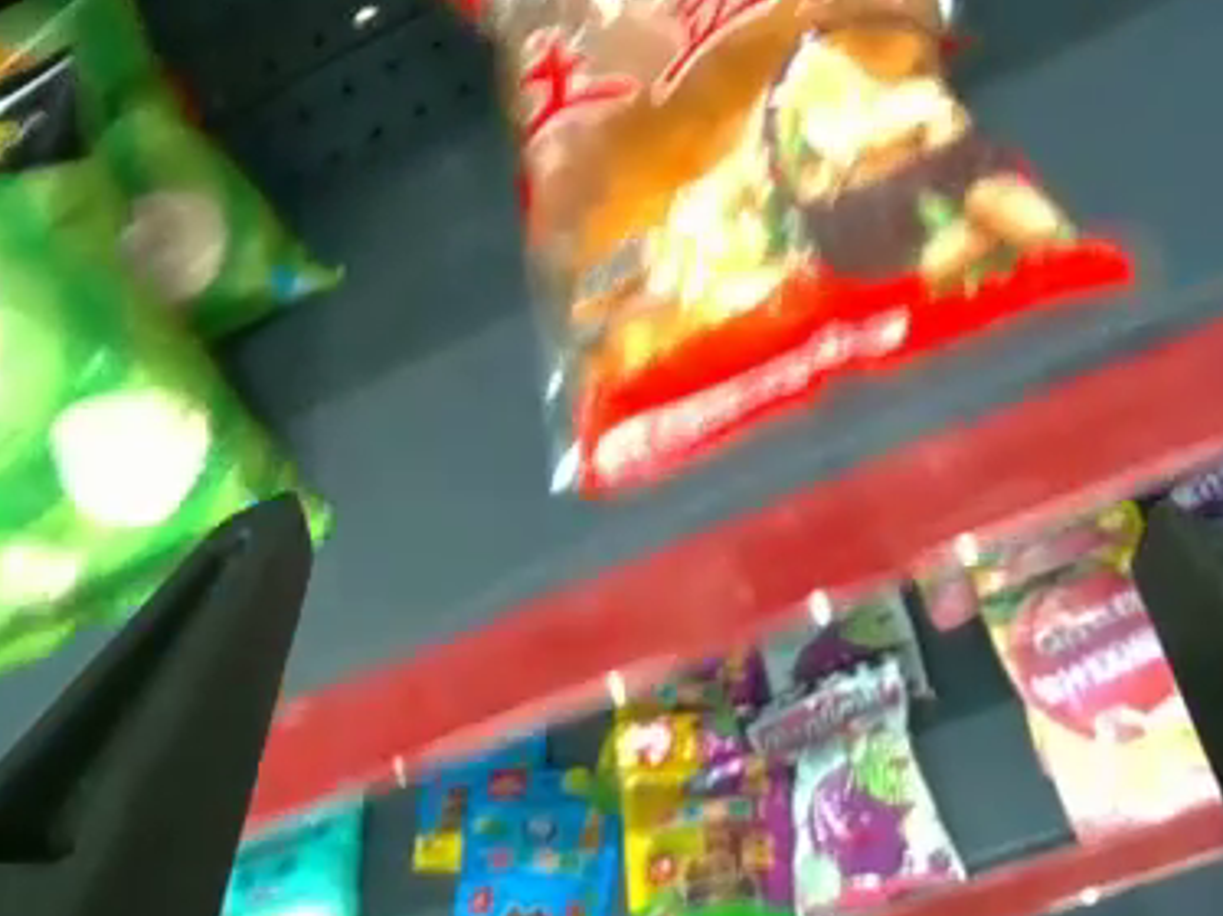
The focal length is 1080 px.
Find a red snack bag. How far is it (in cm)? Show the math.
Location: (799, 204)
Edges: (525, 239), (1015, 157)
Span in the image = sqrt((1015 - 525)**2 + (239 - 157)**2) = 497 px
Actual span ~ 15.1 cm
Depth = focal length * actual span / span in the image = 1080 * 15.1 / 497 = 32.8 cm
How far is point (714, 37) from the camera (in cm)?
31.4
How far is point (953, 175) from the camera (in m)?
0.30
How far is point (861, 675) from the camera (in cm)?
70.3
